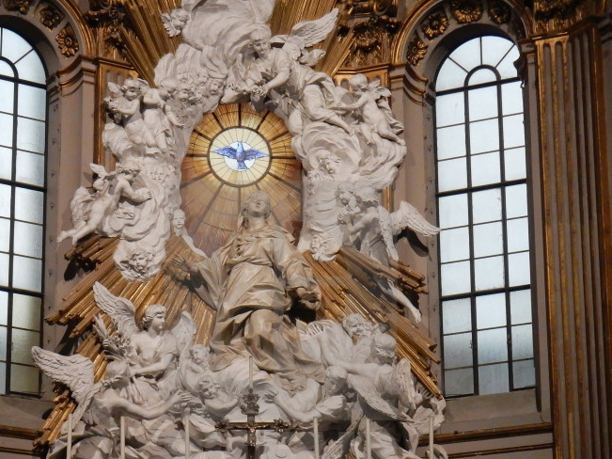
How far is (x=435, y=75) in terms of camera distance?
20720 mm

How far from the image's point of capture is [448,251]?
19.9 meters

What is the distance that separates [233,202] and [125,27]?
2303mm

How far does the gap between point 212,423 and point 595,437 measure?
3757 millimetres

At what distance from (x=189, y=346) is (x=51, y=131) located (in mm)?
3357

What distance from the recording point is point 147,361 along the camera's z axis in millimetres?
17998

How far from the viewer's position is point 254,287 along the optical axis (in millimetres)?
18376

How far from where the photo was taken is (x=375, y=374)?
18.0 meters

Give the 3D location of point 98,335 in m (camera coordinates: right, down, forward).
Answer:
(-2.08, 1.06, 18.36)

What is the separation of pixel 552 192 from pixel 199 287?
3786 millimetres

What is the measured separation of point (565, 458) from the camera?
715 inches

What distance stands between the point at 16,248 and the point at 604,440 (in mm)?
6458

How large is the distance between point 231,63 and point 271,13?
28.7 inches

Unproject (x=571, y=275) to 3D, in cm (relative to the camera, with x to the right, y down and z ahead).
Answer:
(270, 46, 1872)

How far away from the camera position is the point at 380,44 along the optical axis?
66.5ft

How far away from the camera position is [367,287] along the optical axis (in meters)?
18.9

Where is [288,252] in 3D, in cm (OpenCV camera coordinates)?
(-18, 23, 1866)

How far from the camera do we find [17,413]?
18588 mm
